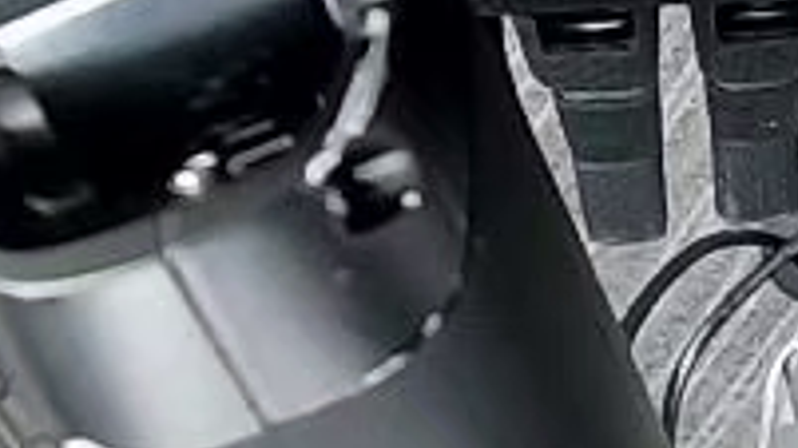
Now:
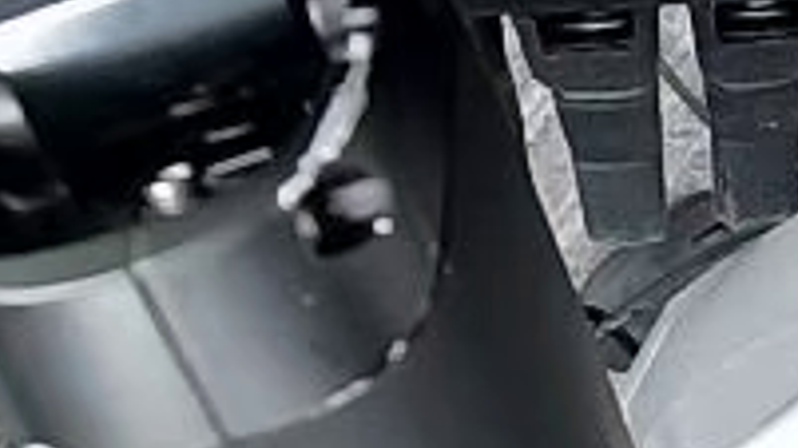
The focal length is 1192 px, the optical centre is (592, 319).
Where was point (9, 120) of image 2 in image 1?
on the gripper
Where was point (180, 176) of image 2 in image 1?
on the gripper
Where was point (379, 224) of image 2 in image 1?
moved
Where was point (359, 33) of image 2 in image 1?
on the gripper
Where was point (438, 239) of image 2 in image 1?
on the gripper
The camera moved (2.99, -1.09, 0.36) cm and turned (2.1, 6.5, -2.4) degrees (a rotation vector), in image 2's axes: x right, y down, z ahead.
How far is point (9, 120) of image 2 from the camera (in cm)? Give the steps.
Same point in image 1: it moves with the camera, so can't triangulate
Estimated depth ≈ 7.1 cm
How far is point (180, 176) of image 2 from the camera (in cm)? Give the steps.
Same point in image 1: it moves with the camera, so can't triangulate
Estimated depth ≈ 6.9 cm
